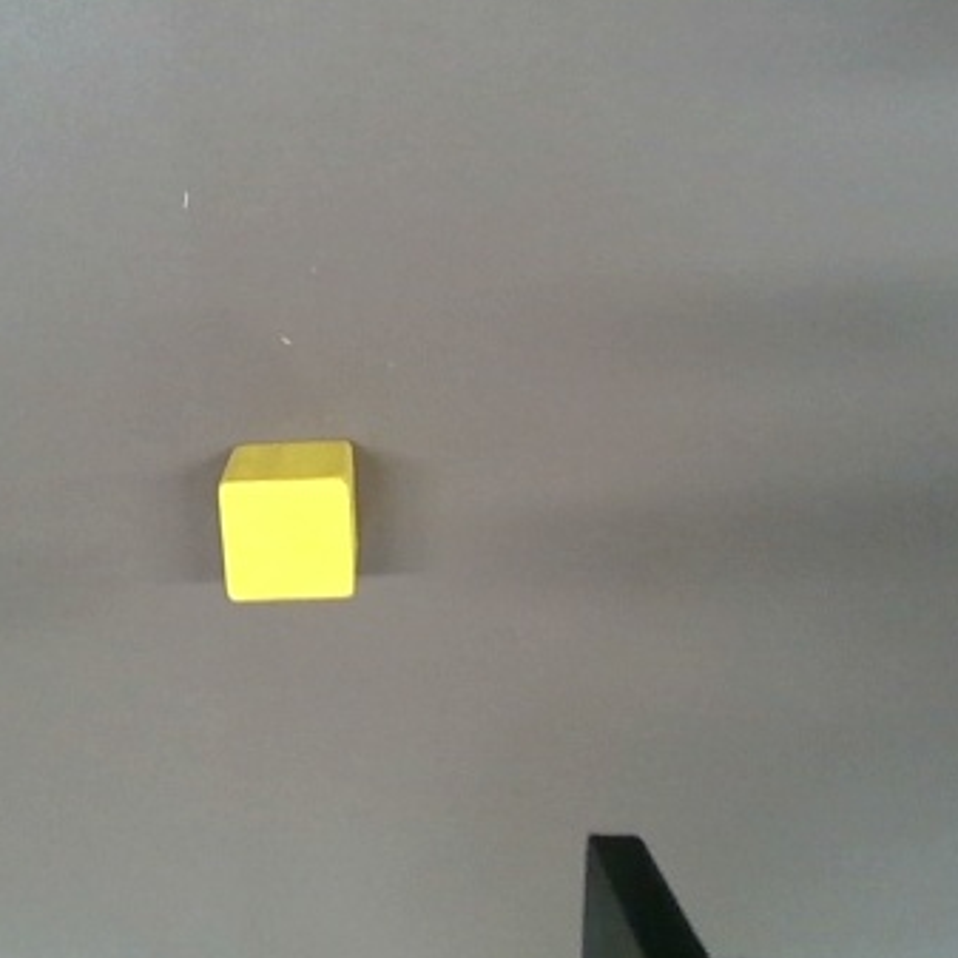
The distance separating the bright yellow block @ (285, 493) from the fingertips is 25.1 centimeters.
